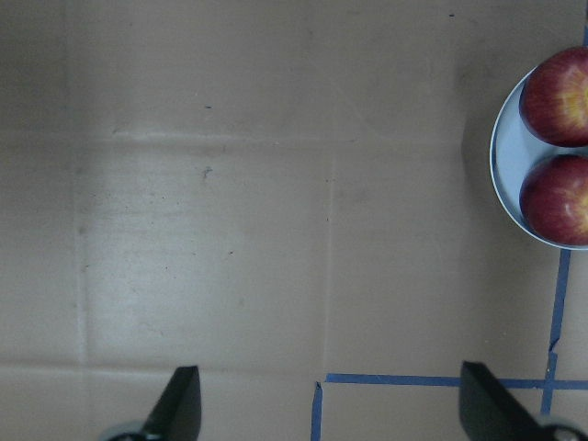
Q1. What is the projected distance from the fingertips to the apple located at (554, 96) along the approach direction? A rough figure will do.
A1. 18 centimetres

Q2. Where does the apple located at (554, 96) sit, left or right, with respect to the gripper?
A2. Right

